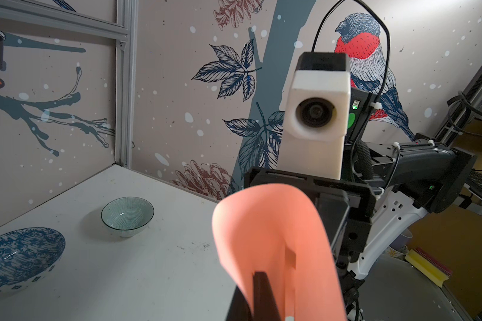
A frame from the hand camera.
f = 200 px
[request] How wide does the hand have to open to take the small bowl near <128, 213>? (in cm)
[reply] ~10.4 cm
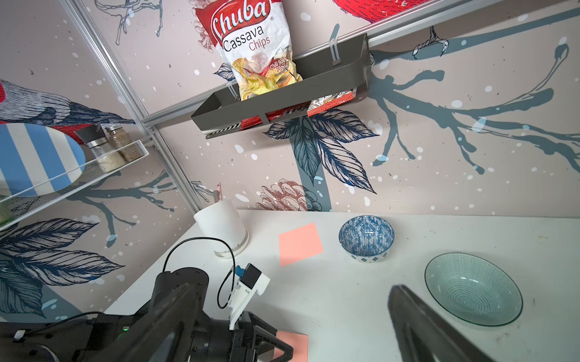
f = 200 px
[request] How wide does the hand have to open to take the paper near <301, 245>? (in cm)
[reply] ~11.7 cm
